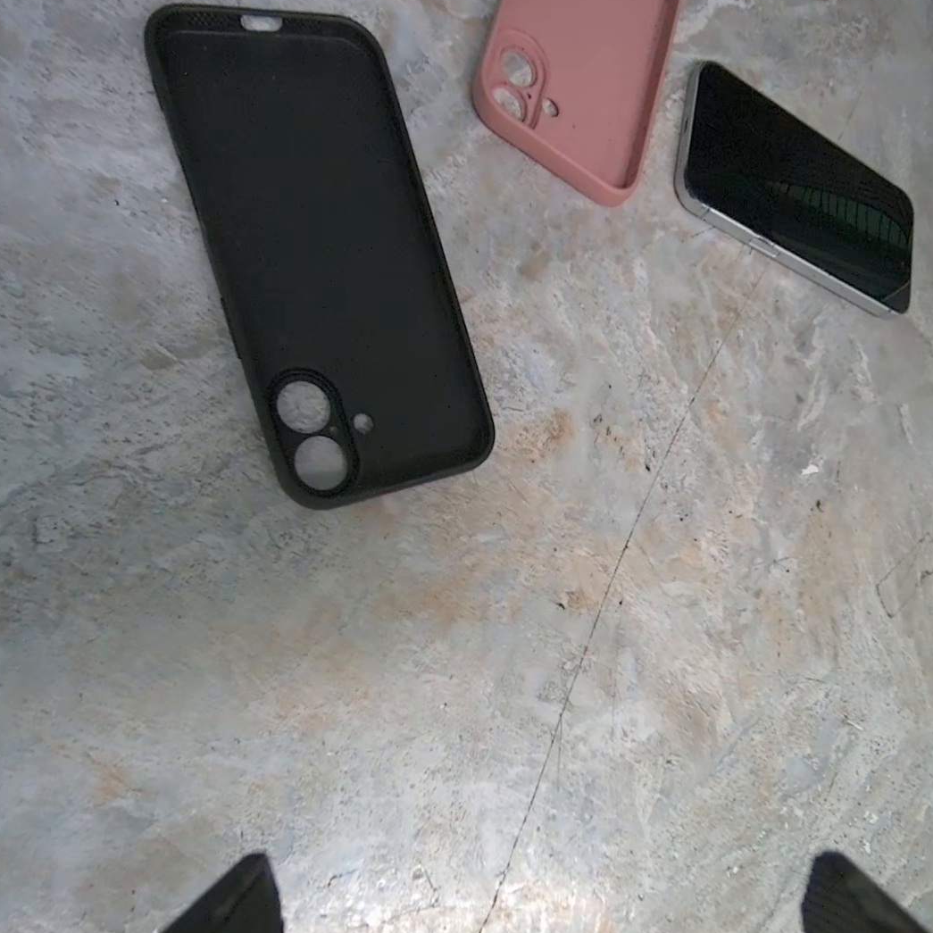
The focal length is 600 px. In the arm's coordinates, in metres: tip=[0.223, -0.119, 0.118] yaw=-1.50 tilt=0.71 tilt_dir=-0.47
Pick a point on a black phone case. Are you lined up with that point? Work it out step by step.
Black phone case: pixel (274, 92)
Spot straight below the gripper: (391, 749)
Offset right in the image ≈ -0.045 m
Offset up in the image ≈ 0.200 m
Image right, in the arm's axes = (cos(yaw), sin(yaw)) = (cos(-1.50), sin(-1.50)) = (0.071, -0.997)
Image up, in the arm's axes = (-sin(yaw), cos(yaw)) = (0.997, 0.071)
Move = offset right × image right + offset up × image up = -0.045 × (0.071, -0.997) + 0.200 × (0.997, 0.071) = (0.196, 0.059) m
Target = tip + move = (0.223, -0.119) + (0.196, 0.059) = (0.419, -0.060) m
Length of the move = √(0.196² + 0.059²) = 0.205 m
Lined up (within 0.02 m)? 0.205 ≥ 0.02, so no
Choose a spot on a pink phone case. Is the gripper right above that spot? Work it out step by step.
Pink phone case: pixel (571, 111)
Spot straight below the gripper: (391, 749)
Offset right in the image ≈ 0.066 m
Offset up in the image ≈ 0.233 m
Image right, in the arm's axes = (cos(yaw), sin(yaw)) = (cos(-1.50), sin(-1.50)) = (0.071, -0.997)
Image up, in the arm's axes = (-sin(yaw), cos(yaw)) = (0.997, 0.071)
Move = offset right × image right + offset up × image up = 0.066 × (0.071, -0.997) + 0.233 × (0.997, 0.071) = (0.237, -0.049) m
Target = tip + move = (0.223, -0.119) + (0.237, -0.049) = (0.460, -0.168) m
Length of the move = √(0.237² + (-0.049)²) = 0.242 m
Lined up (within 0.02 m)? 0.242 ≥ 0.02, so no
